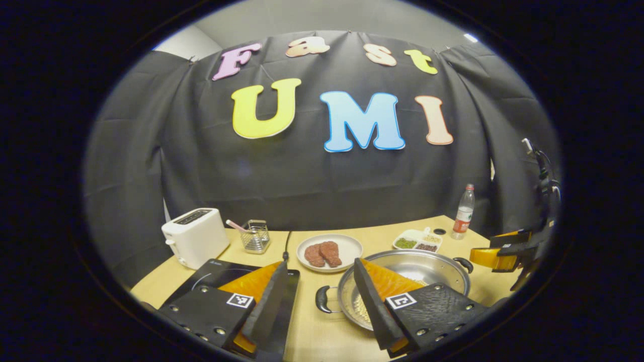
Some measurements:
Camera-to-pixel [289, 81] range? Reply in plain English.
Approximately 599 mm.
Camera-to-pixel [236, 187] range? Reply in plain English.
Approximately 670 mm.
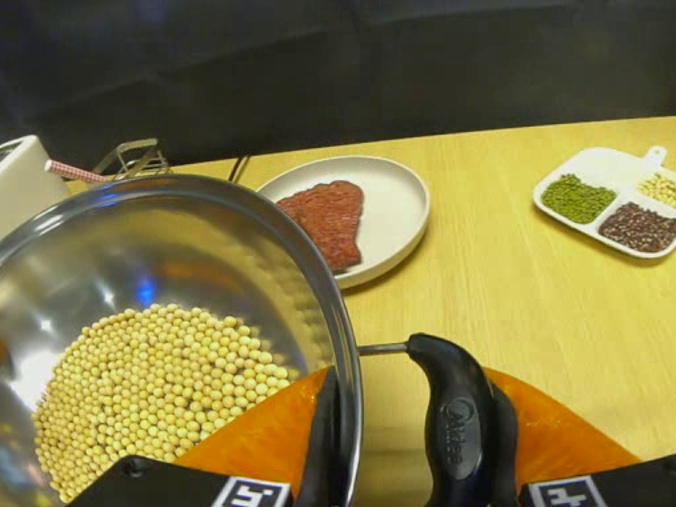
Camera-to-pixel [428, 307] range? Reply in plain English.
Approximately 350 mm.
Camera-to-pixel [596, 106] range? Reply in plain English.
Approximately 511 mm.
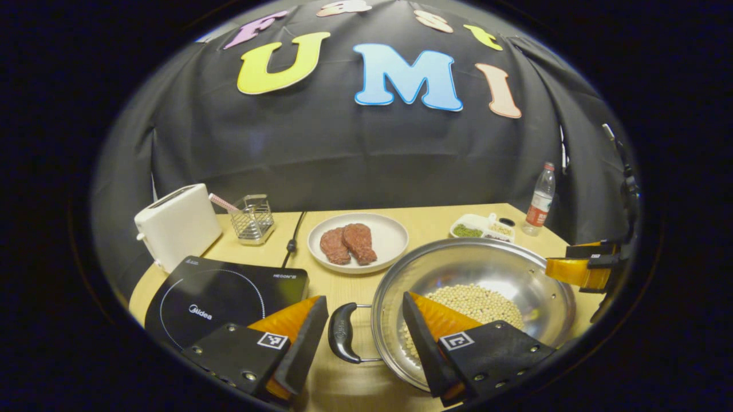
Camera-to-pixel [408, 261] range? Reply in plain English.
Approximately 226 mm.
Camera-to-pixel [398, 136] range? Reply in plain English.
Approximately 520 mm.
